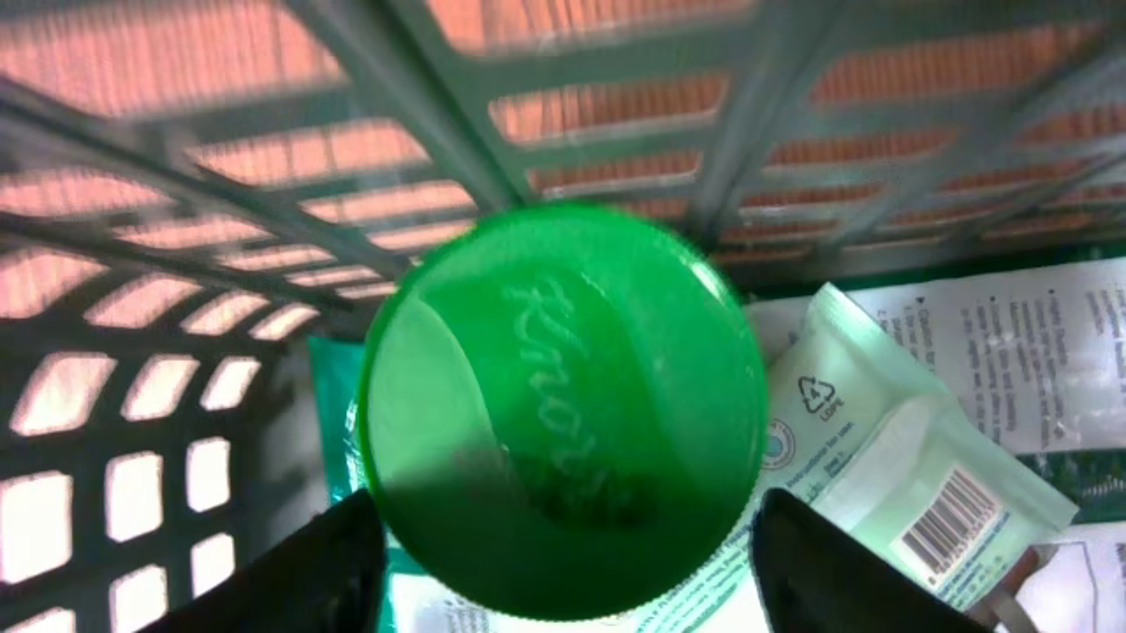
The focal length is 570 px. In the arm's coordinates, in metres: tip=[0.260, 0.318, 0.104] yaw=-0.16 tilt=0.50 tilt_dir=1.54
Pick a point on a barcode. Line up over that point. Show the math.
Barcode: at (940, 537)
Going straight down, the gripper lands at: (561, 519)
Gap right in the image: about 0.093 m
Gap up in the image: about -0.019 m
Image right, in the arm's axes = (cos(yaw), sin(yaw)) = (cos(-0.16), sin(-0.16)) = (0.987, -0.159)
Image up, in the arm's axes = (-sin(yaw), cos(yaw)) = (0.159, 0.987)
Move = gap right * image right + gap up * image up = 0.093 * (0.987, -0.159) + (-0.019) * (0.159, 0.987) = (0.089, -0.034) m
Goal = tip + move = (0.260, 0.318) + (0.089, -0.034) = (0.349, 0.284) m
Length of the move = sqrt(0.089^2 + (-0.034)^2) = 0.095 m
Lined up already (within 0.02 m)? 0.095 >= 0.02, so no
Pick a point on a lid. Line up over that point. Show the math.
Lid: at (565, 378)
Going straight down, the gripper lands at: (561, 519)
Gap right in the image: about 0.001 m
Gap up in the image: about 0.024 m
Image right, in the arm's axes = (cos(yaw), sin(yaw)) = (cos(-0.16), sin(-0.16)) = (0.987, -0.159)
Image up, in the arm's axes = (-sin(yaw), cos(yaw)) = (0.159, 0.987)
Move = gap right * image right + gap up * image up = 0.001 * (0.987, -0.159) + 0.024 * (0.159, 0.987) = (0.005, 0.024) m
Goal = tip + move = (0.260, 0.318) + (0.005, 0.024) = (0.265, 0.342) m
Length of the move = sqrt(0.005^2 + 0.024^2) = 0.025 m
Lined up already (within 0.02 m)? 0.025 >= 0.02, so no
